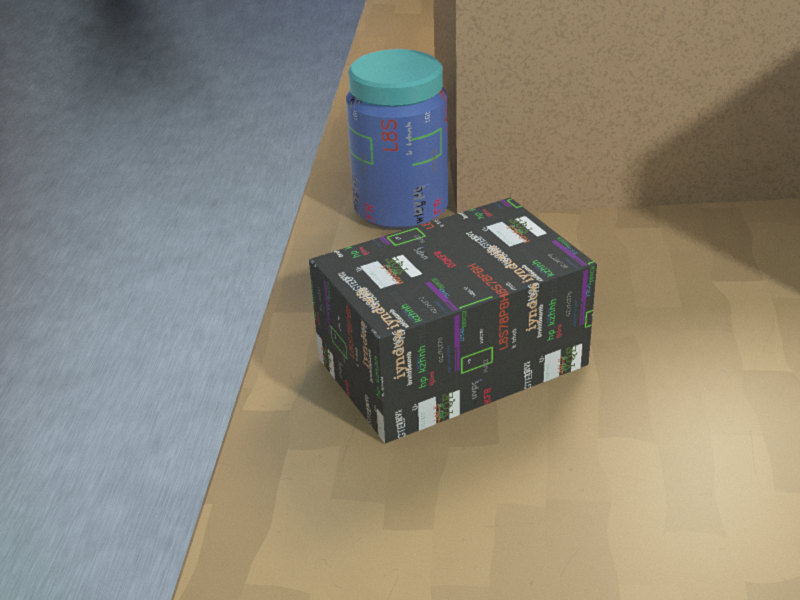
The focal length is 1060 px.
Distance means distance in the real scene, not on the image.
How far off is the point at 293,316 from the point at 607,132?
9.18 inches

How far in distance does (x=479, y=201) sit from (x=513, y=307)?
19.4cm

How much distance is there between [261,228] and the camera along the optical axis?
2010 millimetres

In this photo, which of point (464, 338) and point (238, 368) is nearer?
point (464, 338)

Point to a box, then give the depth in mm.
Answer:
(451, 315), 500 mm

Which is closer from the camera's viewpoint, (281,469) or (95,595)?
(281,469)

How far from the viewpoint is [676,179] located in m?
0.694

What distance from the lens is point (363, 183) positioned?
0.676 metres

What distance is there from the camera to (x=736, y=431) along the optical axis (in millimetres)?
522

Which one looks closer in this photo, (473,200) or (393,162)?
(393,162)

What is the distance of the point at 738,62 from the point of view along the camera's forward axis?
64.9 cm

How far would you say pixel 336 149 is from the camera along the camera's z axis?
2.589 ft

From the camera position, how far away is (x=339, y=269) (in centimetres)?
53.4

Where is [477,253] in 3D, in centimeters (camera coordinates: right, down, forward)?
(4.0, -2.4, 54.2)

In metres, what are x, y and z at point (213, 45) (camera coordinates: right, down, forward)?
(-0.491, -0.670, 2.789)

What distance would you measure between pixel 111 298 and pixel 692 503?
149.4cm

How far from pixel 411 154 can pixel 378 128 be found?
0.087 feet

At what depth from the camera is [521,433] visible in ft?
1.728
